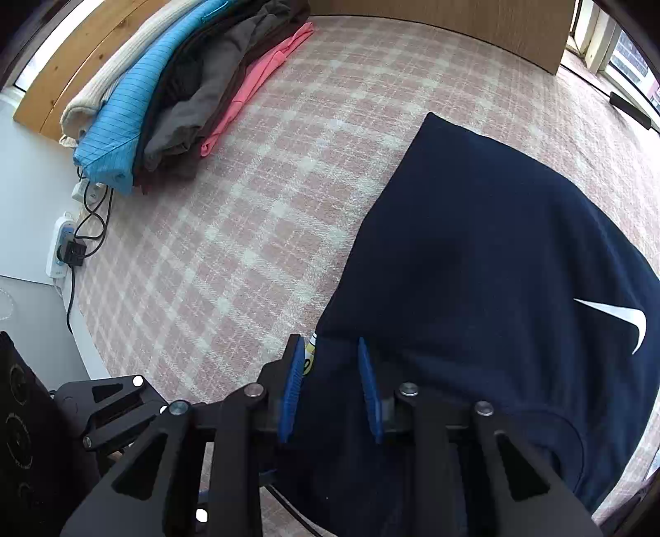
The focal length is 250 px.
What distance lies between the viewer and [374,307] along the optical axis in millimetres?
133

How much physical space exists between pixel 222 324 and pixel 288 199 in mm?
100

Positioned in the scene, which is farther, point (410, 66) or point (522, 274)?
point (410, 66)

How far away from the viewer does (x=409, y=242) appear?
13.0 cm

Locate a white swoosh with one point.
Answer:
(635, 317)

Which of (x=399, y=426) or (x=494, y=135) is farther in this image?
(x=494, y=135)

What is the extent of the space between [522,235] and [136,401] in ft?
0.78

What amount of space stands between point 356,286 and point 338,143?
106mm

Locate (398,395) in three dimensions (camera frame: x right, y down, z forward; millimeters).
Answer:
(22, 38, 73)

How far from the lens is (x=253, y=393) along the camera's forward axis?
2.89 inches

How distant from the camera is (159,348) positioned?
18.6 cm

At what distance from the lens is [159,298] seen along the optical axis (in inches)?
7.67

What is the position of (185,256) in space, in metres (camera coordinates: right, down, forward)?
(-0.122, -0.017, 0.190)

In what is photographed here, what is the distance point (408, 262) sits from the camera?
130mm

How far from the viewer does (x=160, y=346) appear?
0.610 ft

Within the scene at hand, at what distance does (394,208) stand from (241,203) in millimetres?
115

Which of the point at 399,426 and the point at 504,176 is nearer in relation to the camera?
the point at 399,426

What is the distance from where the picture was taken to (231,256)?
0.576 feet

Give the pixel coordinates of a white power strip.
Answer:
(52, 263)
